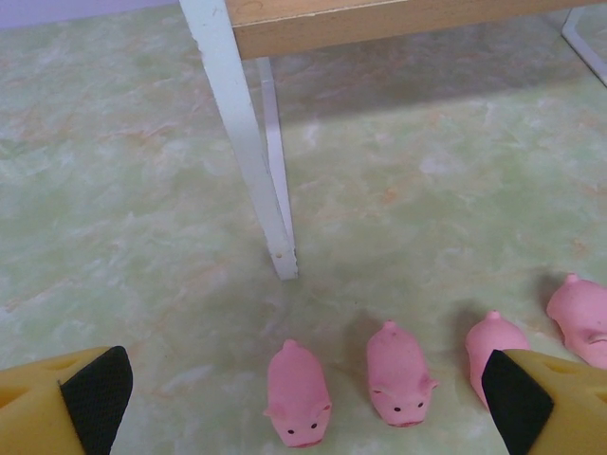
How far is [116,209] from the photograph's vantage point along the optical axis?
0.28 metres

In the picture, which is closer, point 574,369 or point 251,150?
point 574,369

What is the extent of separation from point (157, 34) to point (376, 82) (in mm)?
253

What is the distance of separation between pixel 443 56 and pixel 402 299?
245 millimetres

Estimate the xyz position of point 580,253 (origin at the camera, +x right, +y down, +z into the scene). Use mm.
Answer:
(173, 16, 230)

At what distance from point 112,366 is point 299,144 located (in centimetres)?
24.0

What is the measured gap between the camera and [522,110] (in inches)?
11.79

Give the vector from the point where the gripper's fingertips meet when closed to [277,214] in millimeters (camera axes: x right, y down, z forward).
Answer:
(-14, -36, 82)

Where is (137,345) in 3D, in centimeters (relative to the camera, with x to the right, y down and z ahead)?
(-10.1, 7.2, 22.5)

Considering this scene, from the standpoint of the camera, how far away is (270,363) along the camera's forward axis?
0.638ft

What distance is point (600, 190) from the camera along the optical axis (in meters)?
0.25

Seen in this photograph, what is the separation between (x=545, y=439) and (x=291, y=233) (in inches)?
7.69

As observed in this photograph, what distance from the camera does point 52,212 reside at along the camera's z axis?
287mm

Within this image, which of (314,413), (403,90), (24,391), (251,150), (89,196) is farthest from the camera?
(403,90)

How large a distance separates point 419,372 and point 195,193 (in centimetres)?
19.7

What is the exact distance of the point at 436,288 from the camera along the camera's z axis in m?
0.23

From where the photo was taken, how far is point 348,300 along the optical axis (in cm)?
22.8

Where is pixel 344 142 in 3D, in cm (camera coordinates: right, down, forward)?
(3.3, -6.8, 29.8)

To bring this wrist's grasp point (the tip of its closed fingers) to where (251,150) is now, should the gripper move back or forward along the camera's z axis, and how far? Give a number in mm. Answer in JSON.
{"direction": "forward", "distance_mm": 48}

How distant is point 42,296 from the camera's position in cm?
24.9

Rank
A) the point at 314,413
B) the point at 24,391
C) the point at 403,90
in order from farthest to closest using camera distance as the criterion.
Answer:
the point at 403,90 → the point at 314,413 → the point at 24,391

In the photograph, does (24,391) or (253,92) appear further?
(253,92)

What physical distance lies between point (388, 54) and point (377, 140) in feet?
0.37

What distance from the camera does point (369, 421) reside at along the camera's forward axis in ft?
0.63

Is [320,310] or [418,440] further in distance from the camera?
[320,310]

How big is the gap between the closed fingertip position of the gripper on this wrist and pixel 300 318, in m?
0.13

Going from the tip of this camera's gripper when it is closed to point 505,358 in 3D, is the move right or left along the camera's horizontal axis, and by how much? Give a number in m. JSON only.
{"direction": "right", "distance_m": 0.046}
